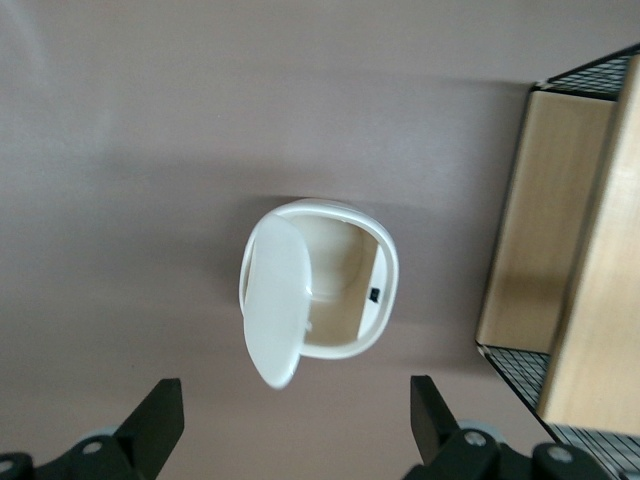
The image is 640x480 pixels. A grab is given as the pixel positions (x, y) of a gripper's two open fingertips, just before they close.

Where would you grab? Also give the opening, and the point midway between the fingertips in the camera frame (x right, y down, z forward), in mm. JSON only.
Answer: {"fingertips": [[221, 311], [309, 367]], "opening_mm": 74, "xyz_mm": [-41, 70, 271]}

